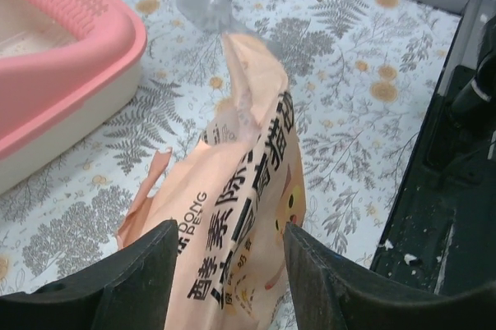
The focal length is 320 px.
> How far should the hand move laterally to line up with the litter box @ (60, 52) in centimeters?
left by 17.5 centimeters
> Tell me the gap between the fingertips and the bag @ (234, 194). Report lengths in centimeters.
3.4 centimeters
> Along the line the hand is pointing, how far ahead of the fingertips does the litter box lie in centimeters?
23.0 centimeters
